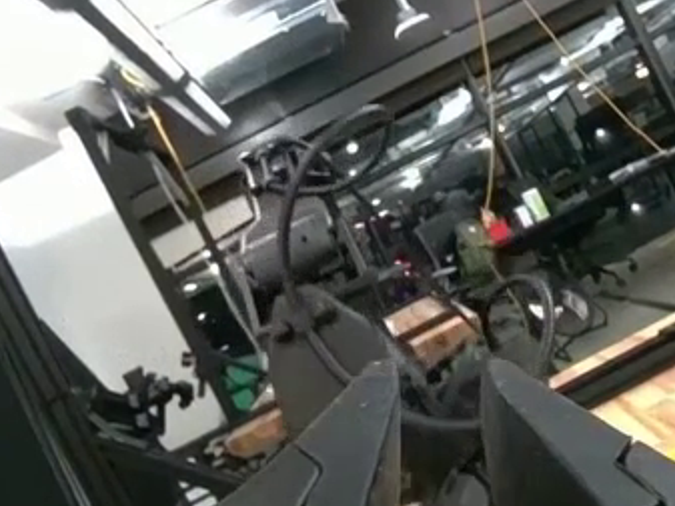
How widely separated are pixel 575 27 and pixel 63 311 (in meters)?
3.68

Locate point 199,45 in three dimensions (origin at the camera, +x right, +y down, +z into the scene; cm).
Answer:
(-77.2, -117.8, 383.4)

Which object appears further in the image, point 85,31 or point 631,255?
point 631,255

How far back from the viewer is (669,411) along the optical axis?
2.098ft

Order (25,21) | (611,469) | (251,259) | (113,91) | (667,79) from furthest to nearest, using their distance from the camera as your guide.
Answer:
(667,79) → (113,91) → (25,21) → (251,259) → (611,469)

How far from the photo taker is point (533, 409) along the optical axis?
85mm

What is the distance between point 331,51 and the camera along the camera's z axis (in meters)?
4.47

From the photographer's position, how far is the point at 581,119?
14.564 ft

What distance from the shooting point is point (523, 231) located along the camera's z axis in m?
4.41

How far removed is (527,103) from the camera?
444.4cm

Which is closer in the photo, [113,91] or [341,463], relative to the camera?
[341,463]

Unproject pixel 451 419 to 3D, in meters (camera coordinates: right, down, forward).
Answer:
(0.068, 0.099, 0.379)

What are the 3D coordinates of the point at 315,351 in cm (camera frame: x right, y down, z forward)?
(-1.0, 4.8, 31.9)

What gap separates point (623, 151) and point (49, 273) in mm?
3691

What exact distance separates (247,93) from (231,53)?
1.689ft

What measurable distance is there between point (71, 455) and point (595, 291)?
14.027 feet

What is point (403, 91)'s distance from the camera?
14.640ft

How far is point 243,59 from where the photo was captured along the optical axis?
4.18 meters

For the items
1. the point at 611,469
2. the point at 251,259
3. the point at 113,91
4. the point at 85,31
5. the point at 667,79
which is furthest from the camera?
the point at 667,79

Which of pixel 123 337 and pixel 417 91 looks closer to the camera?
pixel 123 337

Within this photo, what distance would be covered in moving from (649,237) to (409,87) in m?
1.99

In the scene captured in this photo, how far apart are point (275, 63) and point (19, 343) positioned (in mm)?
3755

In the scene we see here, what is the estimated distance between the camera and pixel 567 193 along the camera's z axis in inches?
175.50
